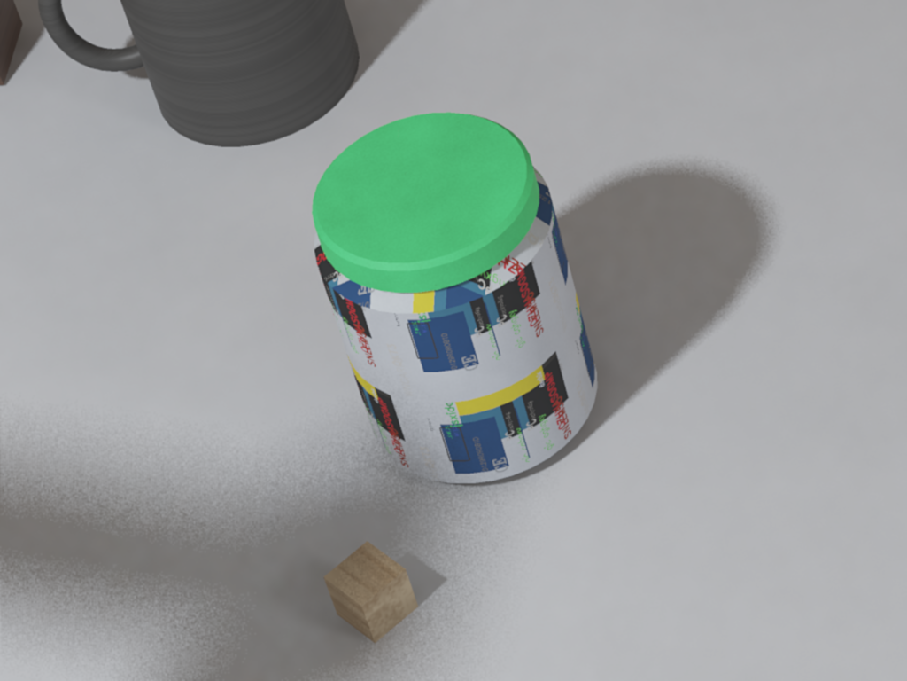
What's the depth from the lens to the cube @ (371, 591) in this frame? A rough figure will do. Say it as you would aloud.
One hundred twenty-one centimetres.
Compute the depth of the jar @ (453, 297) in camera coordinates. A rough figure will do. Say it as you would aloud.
One hundred nineteen centimetres.
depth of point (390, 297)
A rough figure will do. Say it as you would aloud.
One hundred twenty centimetres.
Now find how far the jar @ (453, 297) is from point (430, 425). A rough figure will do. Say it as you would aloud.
Seven centimetres.
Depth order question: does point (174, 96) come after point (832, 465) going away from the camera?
Yes.
